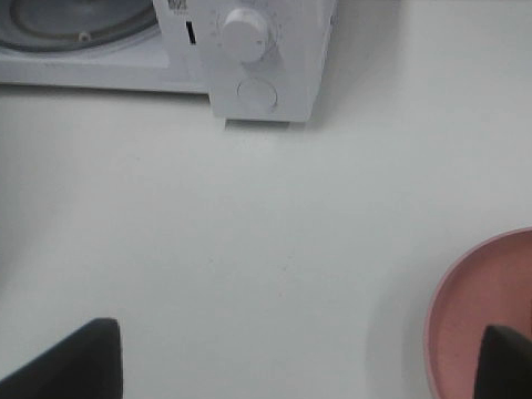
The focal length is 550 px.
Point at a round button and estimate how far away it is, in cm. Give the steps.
Pixel: (245, 34)
Endpoints: (246, 8), (246, 62)
Apparent size = 62 - 8 = 54 px
Actual size: about 4.1 cm
Depth = focal length * actual size / apparent size = 550 * 4.1 / 54 = 41.8 cm
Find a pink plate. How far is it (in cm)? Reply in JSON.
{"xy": [487, 287], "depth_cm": 37.4}
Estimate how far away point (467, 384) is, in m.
0.335
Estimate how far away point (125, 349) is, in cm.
38.3
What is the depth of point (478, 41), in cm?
58.2
